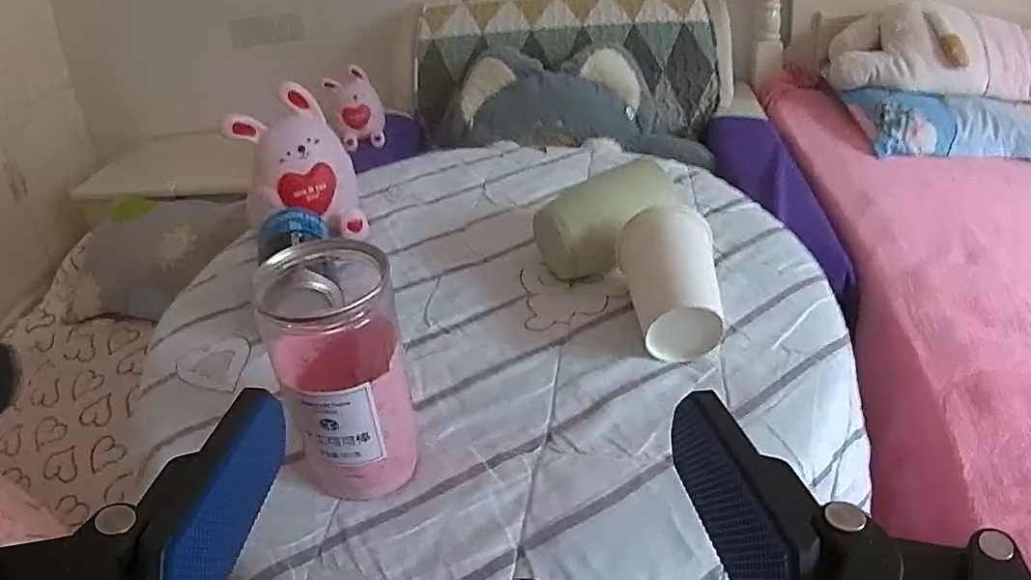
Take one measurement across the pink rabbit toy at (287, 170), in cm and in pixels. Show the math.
True size: about 9.6 cm
Edge pixels: (252, 181), (346, 152)
Size in the image = sqrt((346 - 252)^2 + (181 - 152)^2) = 98 px
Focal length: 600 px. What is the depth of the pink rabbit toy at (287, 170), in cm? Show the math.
Distance from the camera = focal length * true size / size in the image = 600 * 9.6 / 98 = 58.8 cm
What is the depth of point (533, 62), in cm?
116.6
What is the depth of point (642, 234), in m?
0.403
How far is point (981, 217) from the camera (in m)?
0.703
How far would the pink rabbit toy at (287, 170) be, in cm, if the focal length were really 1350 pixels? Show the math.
Distance from the camera = focal length * true size / size in the image = 1350 * 9.6 / 98 = 132.2 cm
